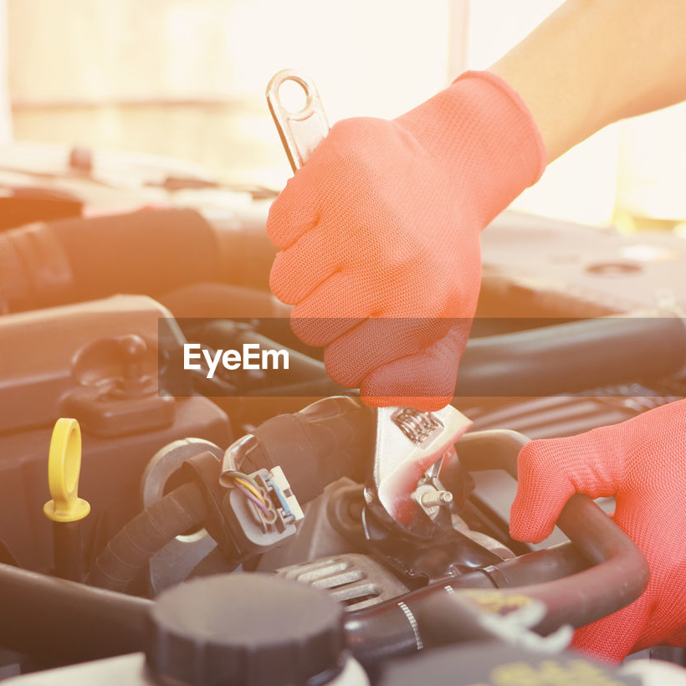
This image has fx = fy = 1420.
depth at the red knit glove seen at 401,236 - 63.1 centimetres
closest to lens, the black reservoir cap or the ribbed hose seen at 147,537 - the black reservoir cap
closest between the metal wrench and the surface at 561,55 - the metal wrench
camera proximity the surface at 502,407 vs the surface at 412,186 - the surface at 412,186
